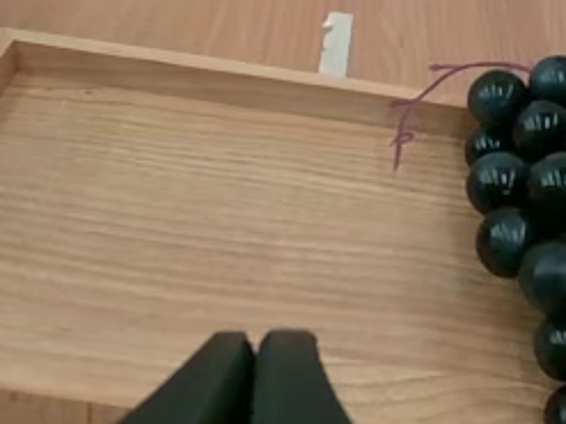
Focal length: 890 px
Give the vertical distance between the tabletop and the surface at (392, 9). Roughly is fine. 0 cm
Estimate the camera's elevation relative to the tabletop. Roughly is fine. 22 cm
